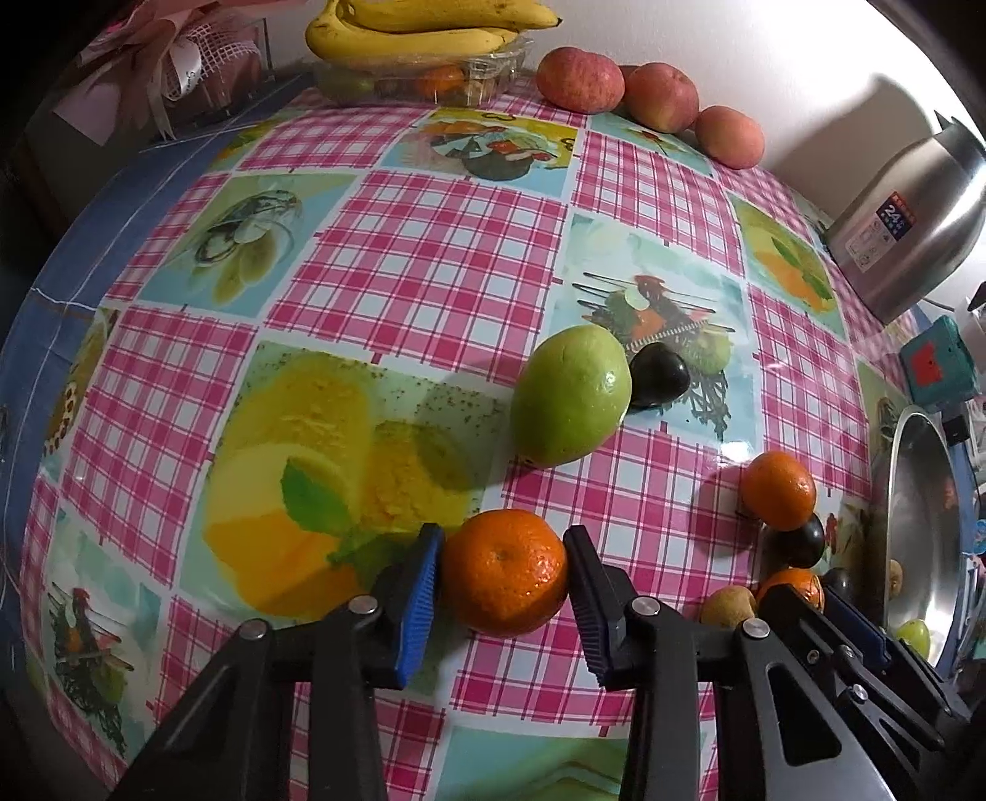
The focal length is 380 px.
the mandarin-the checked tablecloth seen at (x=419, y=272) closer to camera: the mandarin
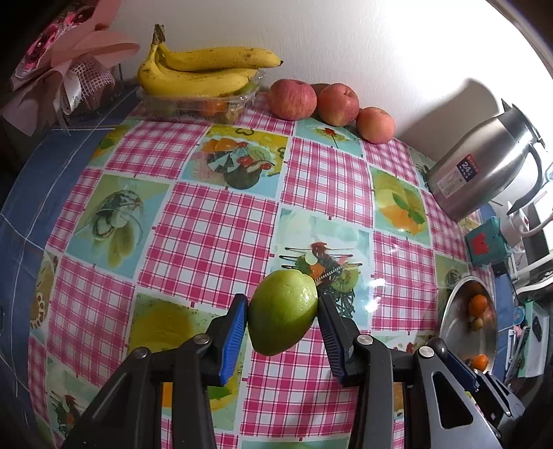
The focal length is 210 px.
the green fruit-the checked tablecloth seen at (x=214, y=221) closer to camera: the green fruit
